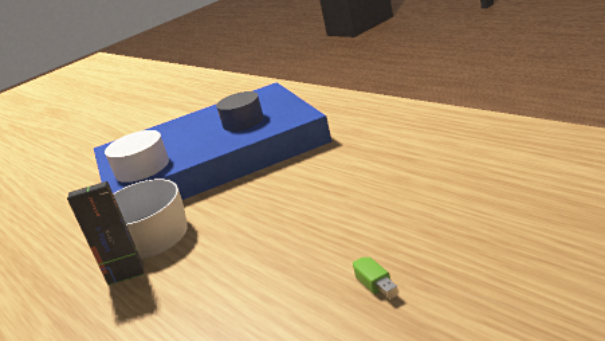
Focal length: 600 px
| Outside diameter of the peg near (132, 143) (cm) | 5 cm |
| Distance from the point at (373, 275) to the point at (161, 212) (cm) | 18 cm |
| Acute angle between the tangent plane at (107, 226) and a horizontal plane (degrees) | 90° |
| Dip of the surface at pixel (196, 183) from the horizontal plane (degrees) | 90° |
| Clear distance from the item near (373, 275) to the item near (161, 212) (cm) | 16 cm |
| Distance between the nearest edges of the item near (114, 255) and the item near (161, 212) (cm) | 1 cm |
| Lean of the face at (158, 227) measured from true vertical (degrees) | 2° |
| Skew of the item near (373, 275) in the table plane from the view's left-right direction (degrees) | 63° |
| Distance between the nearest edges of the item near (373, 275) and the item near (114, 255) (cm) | 16 cm |
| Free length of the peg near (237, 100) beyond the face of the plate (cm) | 2 cm |
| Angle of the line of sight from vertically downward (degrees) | 63° |
